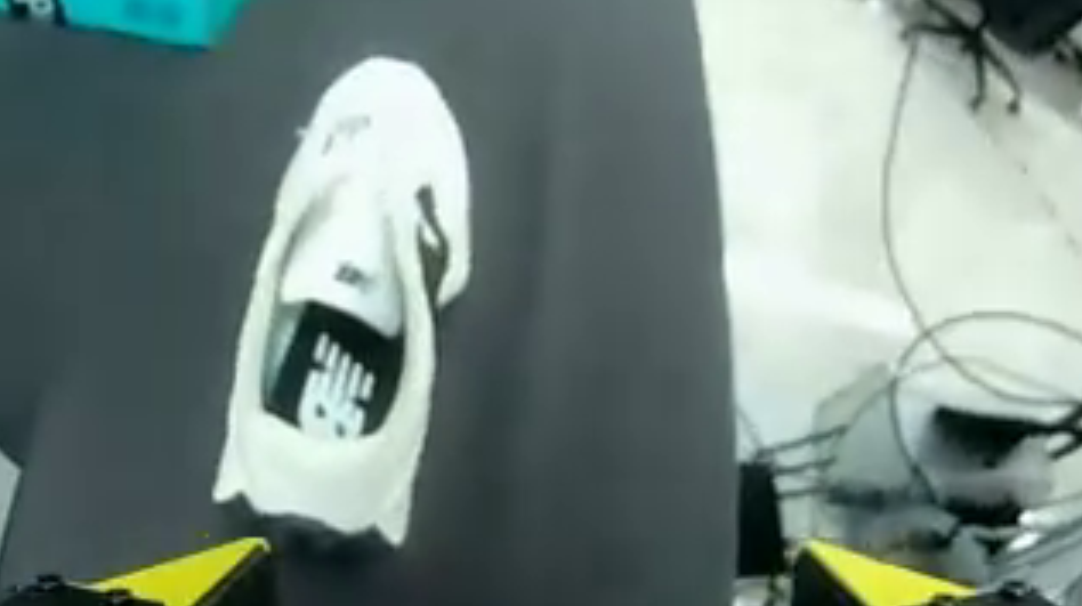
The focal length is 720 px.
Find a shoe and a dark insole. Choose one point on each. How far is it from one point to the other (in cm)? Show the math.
Shoe: at (368, 248), depth ≈ 32.4 cm
Dark insole: at (337, 381), depth ≈ 32.4 cm
Difference in the image plane ≈ 6.3 cm
Depth difference = 32.4 − 32.4 = 0.0 cm
Straight-line distance = √(difference in the image plane² + depth difference²) = √(6.3² + 0.0²) = 6.3 cm
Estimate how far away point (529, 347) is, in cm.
41.2
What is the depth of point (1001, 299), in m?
1.86
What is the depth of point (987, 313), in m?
1.80
